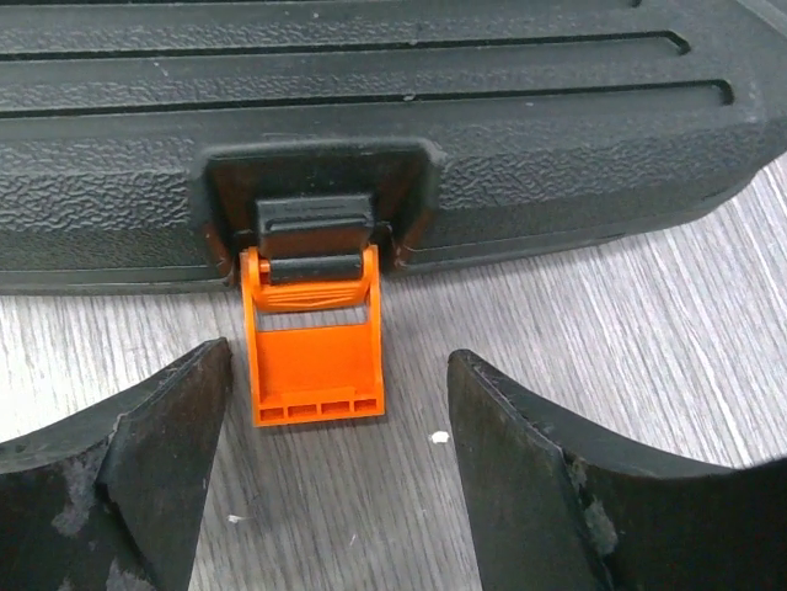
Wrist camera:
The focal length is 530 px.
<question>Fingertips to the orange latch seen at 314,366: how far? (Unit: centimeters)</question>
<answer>1.2 cm.</answer>
